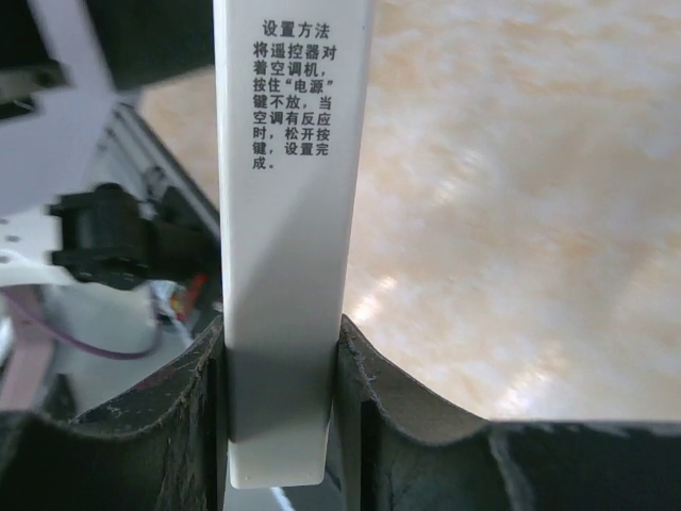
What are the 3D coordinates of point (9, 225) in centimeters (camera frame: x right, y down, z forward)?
(-28.3, -2.6, 36.5)

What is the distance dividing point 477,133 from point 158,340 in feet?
1.382

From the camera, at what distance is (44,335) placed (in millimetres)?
711

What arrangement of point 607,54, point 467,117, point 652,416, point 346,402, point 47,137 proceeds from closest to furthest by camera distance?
point 346,402 < point 652,416 < point 607,54 < point 467,117 < point 47,137

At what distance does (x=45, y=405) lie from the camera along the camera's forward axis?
0.690m

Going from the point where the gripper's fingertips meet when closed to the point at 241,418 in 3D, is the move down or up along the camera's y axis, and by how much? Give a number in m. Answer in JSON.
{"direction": "down", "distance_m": 0.022}

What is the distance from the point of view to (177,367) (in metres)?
0.094

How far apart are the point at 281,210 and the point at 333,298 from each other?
0.084 feet

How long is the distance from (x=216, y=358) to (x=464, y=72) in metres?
0.302

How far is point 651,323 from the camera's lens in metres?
0.264

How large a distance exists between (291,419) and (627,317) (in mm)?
227

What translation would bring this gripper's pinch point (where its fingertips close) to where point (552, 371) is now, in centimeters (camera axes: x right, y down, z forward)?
(14.6, 4.9, 14.3)

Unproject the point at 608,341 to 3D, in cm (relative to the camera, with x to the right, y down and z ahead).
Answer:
(15.1, 4.9, 27.5)

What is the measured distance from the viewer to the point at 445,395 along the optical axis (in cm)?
32.8

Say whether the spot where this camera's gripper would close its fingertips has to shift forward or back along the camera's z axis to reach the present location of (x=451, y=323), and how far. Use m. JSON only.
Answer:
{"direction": "forward", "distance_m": 0.183}

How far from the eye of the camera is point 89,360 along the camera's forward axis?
639mm

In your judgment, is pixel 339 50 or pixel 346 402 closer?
pixel 339 50

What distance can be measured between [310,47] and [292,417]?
9.0 centimetres

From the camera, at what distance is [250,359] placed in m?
0.113

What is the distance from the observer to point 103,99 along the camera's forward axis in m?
0.640

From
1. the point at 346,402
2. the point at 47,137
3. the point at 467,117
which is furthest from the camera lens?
the point at 47,137

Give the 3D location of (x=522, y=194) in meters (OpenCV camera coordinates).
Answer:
(0.117, -0.039, 0.309)

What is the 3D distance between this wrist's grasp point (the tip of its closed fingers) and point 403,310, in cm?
21.6

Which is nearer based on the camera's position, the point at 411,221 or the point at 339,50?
the point at 339,50

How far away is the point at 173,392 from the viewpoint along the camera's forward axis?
0.081 meters

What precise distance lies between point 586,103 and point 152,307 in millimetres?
484
